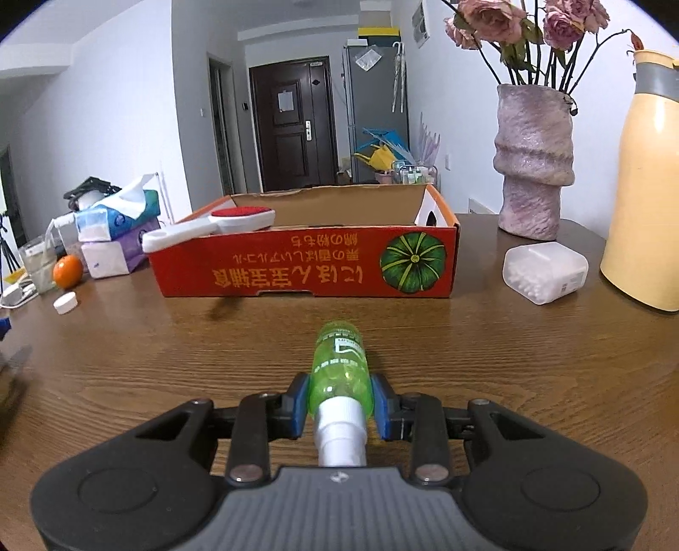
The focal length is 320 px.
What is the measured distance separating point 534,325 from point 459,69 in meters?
1.577

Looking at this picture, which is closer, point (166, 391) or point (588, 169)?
point (166, 391)

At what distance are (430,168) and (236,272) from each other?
1.883m

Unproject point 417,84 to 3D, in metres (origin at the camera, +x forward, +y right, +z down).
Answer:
(2.026, 0.610, -1.779)

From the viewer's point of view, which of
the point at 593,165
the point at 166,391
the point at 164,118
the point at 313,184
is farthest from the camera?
the point at 313,184

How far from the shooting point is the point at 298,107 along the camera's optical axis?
397.2 cm

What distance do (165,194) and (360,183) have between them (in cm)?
187.1

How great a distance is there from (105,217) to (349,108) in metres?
2.795

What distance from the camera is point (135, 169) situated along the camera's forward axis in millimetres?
2296

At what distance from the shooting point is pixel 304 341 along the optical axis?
0.255m

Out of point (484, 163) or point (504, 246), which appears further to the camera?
point (484, 163)

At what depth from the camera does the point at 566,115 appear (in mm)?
309

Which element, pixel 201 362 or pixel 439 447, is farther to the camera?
pixel 201 362

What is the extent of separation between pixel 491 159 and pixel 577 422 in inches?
48.77

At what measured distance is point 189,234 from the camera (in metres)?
0.284

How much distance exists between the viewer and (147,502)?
4.1 centimetres

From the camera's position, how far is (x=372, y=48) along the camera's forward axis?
7.169 ft

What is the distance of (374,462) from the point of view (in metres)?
0.153

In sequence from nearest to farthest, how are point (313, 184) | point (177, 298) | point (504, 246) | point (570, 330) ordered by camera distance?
point (570, 330) < point (177, 298) < point (504, 246) < point (313, 184)

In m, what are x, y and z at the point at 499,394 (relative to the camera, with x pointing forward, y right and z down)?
(0.186, 0.106, 0.059)

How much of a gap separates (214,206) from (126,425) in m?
0.368

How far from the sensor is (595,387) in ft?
0.565

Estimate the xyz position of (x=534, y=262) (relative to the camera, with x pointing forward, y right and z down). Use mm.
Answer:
(271, 192, -43)
